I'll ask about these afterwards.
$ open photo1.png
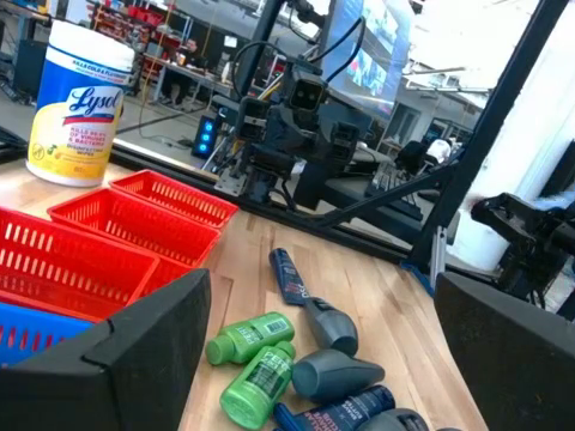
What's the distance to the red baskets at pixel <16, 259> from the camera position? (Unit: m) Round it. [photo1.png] 0.34
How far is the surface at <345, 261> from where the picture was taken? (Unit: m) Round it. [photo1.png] 0.62
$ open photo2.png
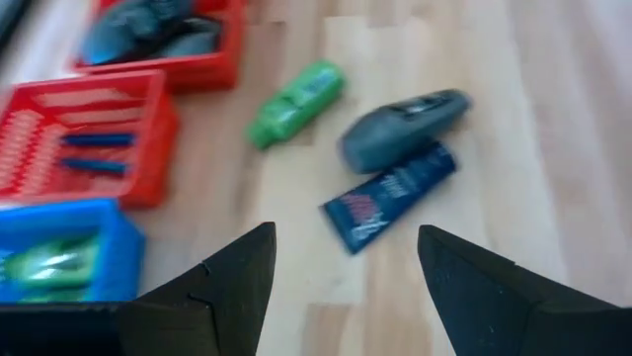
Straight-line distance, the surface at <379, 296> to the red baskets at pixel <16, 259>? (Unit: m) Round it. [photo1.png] 0.43
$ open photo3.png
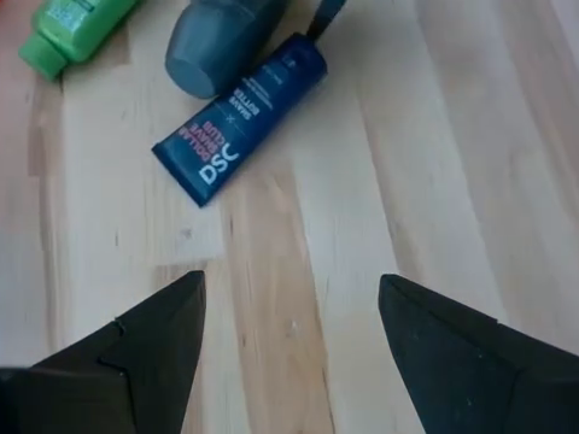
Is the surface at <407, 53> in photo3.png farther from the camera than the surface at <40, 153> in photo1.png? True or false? False
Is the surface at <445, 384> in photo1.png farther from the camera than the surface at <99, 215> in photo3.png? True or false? True
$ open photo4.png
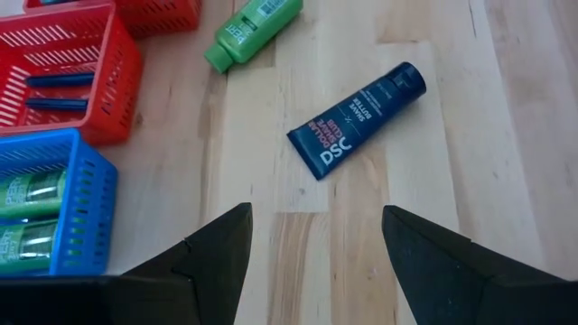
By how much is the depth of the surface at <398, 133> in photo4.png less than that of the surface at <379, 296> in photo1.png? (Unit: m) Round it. 0.33
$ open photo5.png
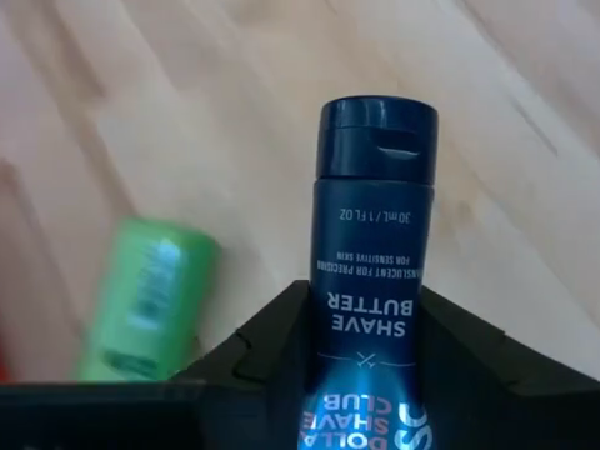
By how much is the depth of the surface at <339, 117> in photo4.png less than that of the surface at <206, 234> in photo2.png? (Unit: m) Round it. 0.04
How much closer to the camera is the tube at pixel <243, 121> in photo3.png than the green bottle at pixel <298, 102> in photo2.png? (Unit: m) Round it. 0.06
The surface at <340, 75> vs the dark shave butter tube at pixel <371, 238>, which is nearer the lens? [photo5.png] dark shave butter tube at pixel <371, 238>
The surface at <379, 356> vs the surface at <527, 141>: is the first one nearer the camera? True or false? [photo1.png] True
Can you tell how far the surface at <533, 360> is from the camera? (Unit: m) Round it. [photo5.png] 0.06
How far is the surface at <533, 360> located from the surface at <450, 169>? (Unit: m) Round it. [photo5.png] 0.12
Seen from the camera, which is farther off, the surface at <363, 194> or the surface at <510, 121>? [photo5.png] surface at <510, 121>
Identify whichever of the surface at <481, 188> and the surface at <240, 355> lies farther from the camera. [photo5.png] surface at <481, 188>
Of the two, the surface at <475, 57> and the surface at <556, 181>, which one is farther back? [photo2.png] surface at <475, 57>
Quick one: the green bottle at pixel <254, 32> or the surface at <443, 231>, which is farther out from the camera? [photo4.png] green bottle at pixel <254, 32>
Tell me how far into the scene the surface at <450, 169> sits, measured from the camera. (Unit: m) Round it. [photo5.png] 0.17
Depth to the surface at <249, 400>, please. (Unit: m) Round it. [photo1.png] 0.27
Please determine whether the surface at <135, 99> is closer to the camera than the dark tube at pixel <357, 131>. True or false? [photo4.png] False
